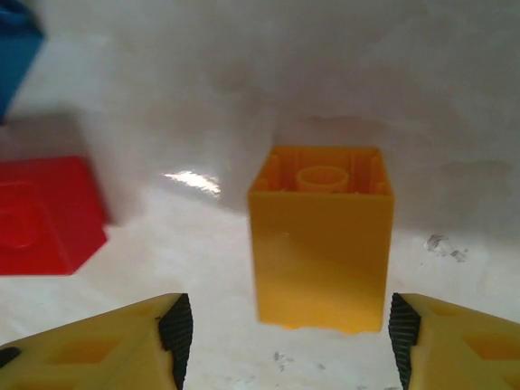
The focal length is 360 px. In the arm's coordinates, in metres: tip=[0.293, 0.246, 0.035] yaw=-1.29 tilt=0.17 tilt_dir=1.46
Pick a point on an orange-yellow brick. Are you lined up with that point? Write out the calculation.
Orange-yellow brick: at (323, 245)
Going straight down, the gripper lands at: (291, 311)
Offset right in the image ≈ 0.008 m
Offset up in the image ≈ 0.024 m
Image right, in the arm's axes = (cos(yaw), sin(yaw)) = (cos(-1.29), sin(-1.29)) = (0.277, -0.961)
Image up, in the arm's axes = (-sin(yaw), cos(yaw)) = (0.961, 0.277)
Move = offset right × image right + offset up × image up = 0.008 × (0.277, -0.961) + 0.024 × (0.961, 0.277) = (0.025, -0.001) m
Target = tip + move = (0.293, 0.246) + (0.025, -0.001) = (0.318, 0.245) m
Distance to move = √(0.025² + (-0.001)²) = 0.025 m
Lined up (within 0.02 m)? 0.025 ≥ 0.02, so no
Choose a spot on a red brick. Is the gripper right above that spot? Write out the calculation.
Red brick: at (42, 218)
Going straight down, the gripper lands at: (291, 311)
Offset right in the image ≈ -0.071 m
Offset up in the image ≈ 0.020 m
Image right, in the arm's axes = (cos(yaw), sin(yaw)) = (cos(-1.29), sin(-1.29)) = (0.277, -0.961)
Image up, in the arm's axes = (-sin(yaw), cos(yaw)) = (0.961, 0.277)
Move = offset right × image right + offset up × image up = -0.071 × (0.277, -0.961) + 0.020 × (0.961, 0.277) = (0.000, 0.074) m
Target = tip + move = (0.293, 0.246) + (0.000, 0.074) = (0.293, 0.320) m
Distance to move = √(0.000² + 0.074²) = 0.074 m
Lined up (within 0.02 m)? 0.074 ≥ 0.02, so no
